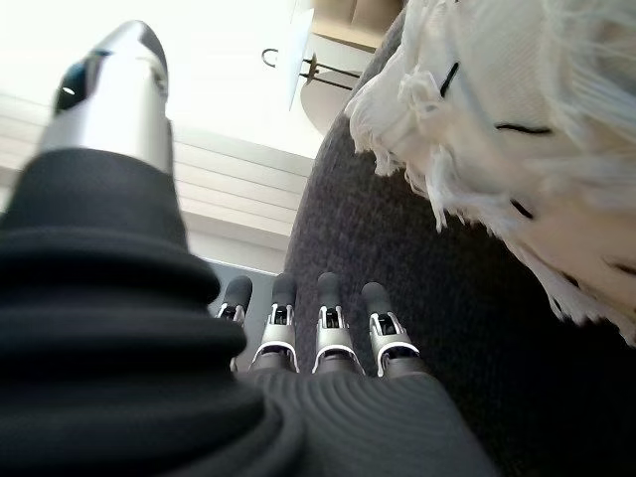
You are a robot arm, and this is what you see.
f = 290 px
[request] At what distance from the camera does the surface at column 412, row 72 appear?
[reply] 7 inches
